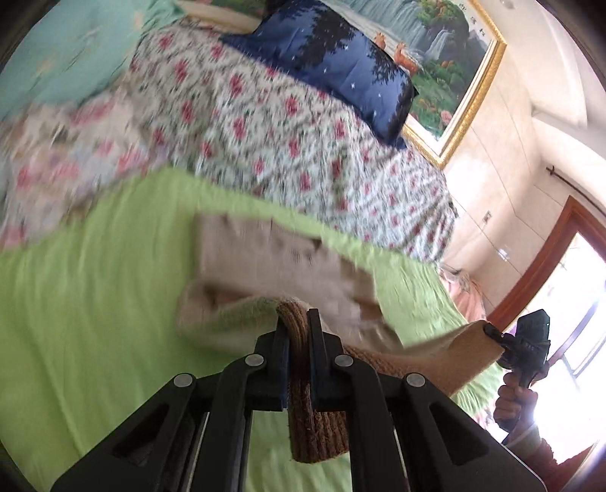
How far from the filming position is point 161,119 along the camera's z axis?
1.420ft

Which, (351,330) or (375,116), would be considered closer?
(351,330)

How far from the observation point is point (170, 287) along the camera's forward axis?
12.51 inches

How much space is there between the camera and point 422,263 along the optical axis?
99.0 centimetres

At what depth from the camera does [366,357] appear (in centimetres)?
14.7

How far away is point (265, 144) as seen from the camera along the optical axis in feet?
1.749

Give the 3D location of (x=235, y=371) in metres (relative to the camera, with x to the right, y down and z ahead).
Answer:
(-0.022, 0.040, 0.072)

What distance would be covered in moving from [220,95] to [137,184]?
10.81 inches

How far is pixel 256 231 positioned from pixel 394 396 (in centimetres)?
48.4

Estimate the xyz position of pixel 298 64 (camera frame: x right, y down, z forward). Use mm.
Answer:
(0, -478, 446)

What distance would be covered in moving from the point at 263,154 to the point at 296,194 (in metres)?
0.162

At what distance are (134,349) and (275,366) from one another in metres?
0.251

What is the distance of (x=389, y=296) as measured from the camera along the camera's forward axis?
64.8cm

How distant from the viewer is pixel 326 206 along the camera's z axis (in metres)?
0.713

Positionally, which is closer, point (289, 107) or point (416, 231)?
point (289, 107)

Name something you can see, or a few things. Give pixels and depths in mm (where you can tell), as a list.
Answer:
- ribbed band (314, 428)
- gold-framed landscape painting (447, 56)
- rose-patterned bedspread (283, 144): 543 mm
- dark blue pillow (341, 64): 470 mm
- light green sheet (94, 303)

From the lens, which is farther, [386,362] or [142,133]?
[142,133]

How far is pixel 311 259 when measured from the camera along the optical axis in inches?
22.41
